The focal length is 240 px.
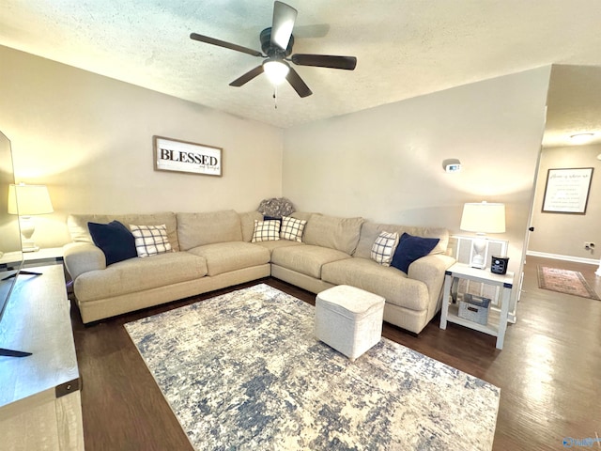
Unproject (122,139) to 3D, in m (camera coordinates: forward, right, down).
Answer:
(2.88, -2.13, -1.03)

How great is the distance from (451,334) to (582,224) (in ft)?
16.8

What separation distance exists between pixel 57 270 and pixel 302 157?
11.3 ft

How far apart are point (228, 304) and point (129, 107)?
2619 millimetres

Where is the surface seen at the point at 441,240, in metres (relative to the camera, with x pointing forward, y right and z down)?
(2.59, 1.52, 0.16)

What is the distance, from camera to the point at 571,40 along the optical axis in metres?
1.79

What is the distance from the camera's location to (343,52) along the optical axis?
204 centimetres

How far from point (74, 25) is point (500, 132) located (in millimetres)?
3808

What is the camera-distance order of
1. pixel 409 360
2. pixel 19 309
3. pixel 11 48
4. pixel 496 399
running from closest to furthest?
pixel 19 309 < pixel 496 399 < pixel 409 360 < pixel 11 48

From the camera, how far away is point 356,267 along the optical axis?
256cm

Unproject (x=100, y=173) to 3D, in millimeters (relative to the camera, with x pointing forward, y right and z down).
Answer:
(2775, -2314, -601)

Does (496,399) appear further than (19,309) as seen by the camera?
Yes

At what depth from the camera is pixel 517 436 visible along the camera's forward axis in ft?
4.17

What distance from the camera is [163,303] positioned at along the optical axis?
2553mm

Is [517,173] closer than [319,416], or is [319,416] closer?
[319,416]

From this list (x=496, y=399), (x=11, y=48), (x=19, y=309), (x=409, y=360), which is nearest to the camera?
(x=19, y=309)

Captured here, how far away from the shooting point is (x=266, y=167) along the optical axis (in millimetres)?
4395

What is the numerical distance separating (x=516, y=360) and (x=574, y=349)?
655mm

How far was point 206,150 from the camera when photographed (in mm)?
3553

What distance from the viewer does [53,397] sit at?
70cm

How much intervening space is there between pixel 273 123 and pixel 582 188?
6216 millimetres

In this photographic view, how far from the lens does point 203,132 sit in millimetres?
3520

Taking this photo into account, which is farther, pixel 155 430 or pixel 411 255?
pixel 411 255
